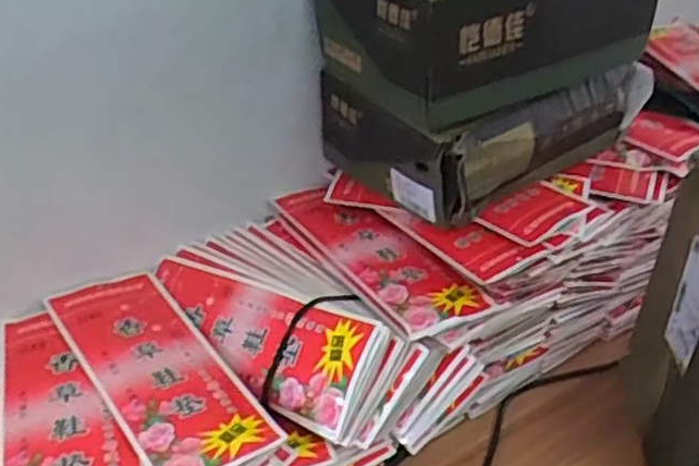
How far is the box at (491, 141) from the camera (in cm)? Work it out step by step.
Edges: (320, 102), (651, 96)
Actual span: about 39.4 cm
Apparent span = sqrt((651 - 320)^2 + (102 - 96)^2) = 331 px
Focal length: about 760 px
Distance = focal length * actual span / apparent span = 760 * 39.4 / 331 = 90.5 cm
